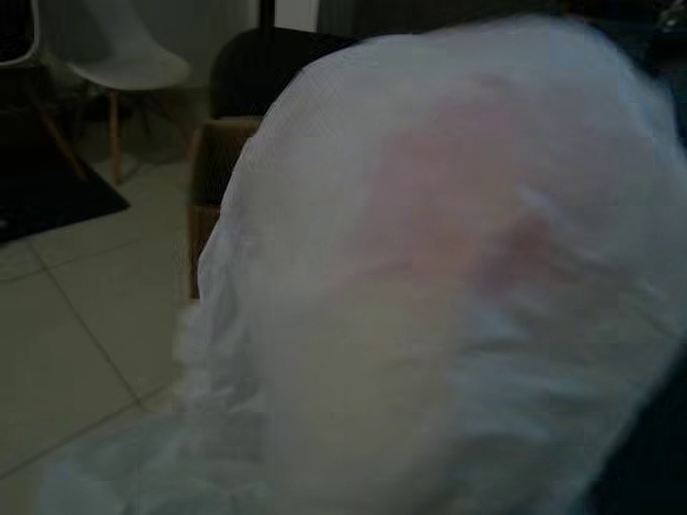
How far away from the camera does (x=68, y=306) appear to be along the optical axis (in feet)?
3.605

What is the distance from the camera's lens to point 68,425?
0.871 m

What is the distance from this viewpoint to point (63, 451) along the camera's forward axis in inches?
32.92

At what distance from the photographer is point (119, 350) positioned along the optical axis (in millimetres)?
1015

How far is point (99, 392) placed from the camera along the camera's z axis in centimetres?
93.0

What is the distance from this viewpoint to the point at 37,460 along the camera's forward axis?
81.7cm

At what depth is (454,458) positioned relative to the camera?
0.139 meters

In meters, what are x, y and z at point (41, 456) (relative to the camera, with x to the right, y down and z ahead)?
(-0.574, 0.391, 0.825)

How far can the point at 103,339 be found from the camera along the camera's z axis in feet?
3.390

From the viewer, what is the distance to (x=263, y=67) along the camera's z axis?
0.864m

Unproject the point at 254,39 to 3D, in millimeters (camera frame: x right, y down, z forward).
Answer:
(-174, -417, 856)
